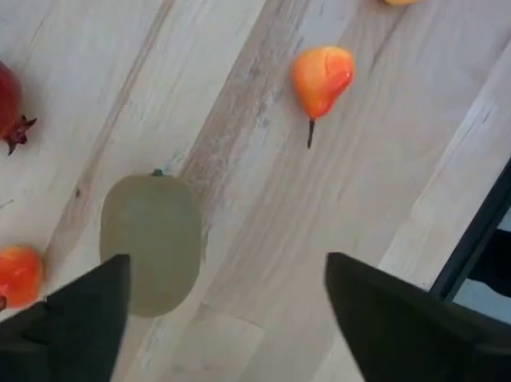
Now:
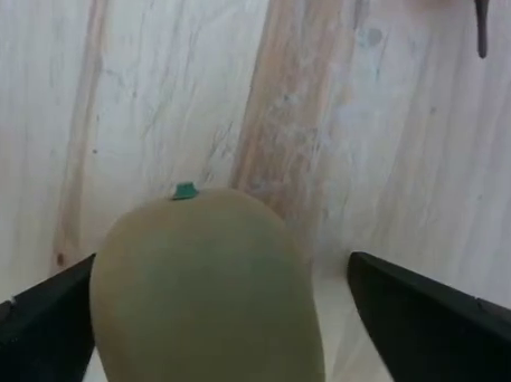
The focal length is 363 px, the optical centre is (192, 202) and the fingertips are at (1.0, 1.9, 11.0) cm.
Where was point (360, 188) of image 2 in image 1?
[243, 195]
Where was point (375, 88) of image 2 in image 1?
[261, 147]
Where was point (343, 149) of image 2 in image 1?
[239, 173]
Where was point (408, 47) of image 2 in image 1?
[281, 132]
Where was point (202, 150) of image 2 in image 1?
[169, 155]
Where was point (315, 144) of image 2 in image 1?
[226, 168]
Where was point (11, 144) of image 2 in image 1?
[69, 125]
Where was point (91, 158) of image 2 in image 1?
[109, 144]
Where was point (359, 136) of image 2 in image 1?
[248, 169]
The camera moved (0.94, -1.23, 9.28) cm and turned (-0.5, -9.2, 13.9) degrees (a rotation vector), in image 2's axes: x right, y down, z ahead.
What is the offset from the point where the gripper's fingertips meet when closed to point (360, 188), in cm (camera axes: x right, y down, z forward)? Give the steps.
In image 1: (243, 195)
Lens distortion: small
Without the rotation = (243, 195) rotated by (0.5, 9.2, -13.9) degrees = (300, 172)
Disparity in x = 300 - 360 = -60 px
Pixels from centre = 300 - 192 = 108 px
Depth = (focal length · move right - pixels from centre · move ahead) / disparity = (363 · 0.94 - 108 · 9.28) / (-60) = (341.22 - 1002.24) / (-60) = -661.02 / (-60) = 11.0 cm
Right of the camera = (x - centre x) · depth / focal length = (360 - 192) · 11.0 / 363 = 5.1 cm
Down from the camera = (y - centre y) · depth / focal length = (188 - 202) · 11.0 / 363 = -0.4 cm
From the fingertips = (right, down, depth) - fingertips = (5.1, -0.4, 11.0) - (1.0, 1.9, 11.0) = (4.1, -2.3, 0.0) cm
Would the fingertips close on that exact spot? no
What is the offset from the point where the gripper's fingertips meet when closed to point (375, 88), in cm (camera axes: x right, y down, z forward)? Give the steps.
In image 1: (261, 147)
Lens distortion: small
Without the rotation = (261, 147) rotated by (0.5, 9.2, -13.9) degrees = (307, 119)
Disparity in x = 307 - 375 = -68 px
Pixels from centre = 307 - 192 = 115 px
Depth = (focal length · move right - pixels from centre · move ahead) / disparity = (363 · 0.94 - 115 · 9.28) / (-68) = (341.22 - 1067.2) / (-68) = -725.98 / (-68) = 10.7 cm
Right of the camera = (x - centre x) · depth / focal length = (375 - 192) · 10.7 / 363 = 5.4 cm
Down from the camera = (y - centre y) · depth / focal length = (88 - 202) · 10.7 / 363 = -3.4 cm
From the fingertips = (right, down, depth) - fingertips = (5.4, -3.4, 10.7) - (1.0, 1.9, 11.0) = (4.4, -5.3, -0.3) cm
Would the fingertips close on that exact spot? no
